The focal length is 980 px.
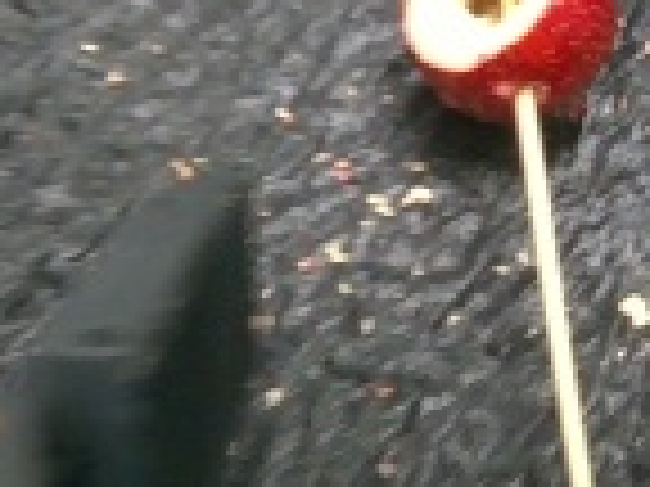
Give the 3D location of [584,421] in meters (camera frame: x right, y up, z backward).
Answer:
(0.034, -0.023, -0.127)

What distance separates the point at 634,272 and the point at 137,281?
83 mm

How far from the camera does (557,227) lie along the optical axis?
141mm

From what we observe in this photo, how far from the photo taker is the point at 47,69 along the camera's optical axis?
14.5 cm

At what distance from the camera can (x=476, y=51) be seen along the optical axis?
13.4cm

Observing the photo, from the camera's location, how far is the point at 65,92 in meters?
0.144

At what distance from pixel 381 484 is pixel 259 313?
1.09 inches

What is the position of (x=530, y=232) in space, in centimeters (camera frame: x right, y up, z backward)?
(3.0, 0.2, -14.0)

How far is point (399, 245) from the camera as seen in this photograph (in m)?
0.139

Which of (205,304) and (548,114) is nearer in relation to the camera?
(205,304)

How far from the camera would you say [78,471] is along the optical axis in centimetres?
7.1

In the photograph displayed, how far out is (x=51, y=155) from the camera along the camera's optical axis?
13.9cm

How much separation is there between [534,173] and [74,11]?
0.240 feet

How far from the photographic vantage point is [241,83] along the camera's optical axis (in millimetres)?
149

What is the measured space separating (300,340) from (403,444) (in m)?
0.019

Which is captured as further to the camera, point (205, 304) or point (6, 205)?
point (6, 205)

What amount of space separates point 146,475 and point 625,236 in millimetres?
90

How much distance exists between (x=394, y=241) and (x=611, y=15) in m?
0.044

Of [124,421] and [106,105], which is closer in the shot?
[124,421]

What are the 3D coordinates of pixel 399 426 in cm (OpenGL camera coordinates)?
(1.0, -2.3, -12.6)

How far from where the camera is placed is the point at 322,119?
14.8 centimetres
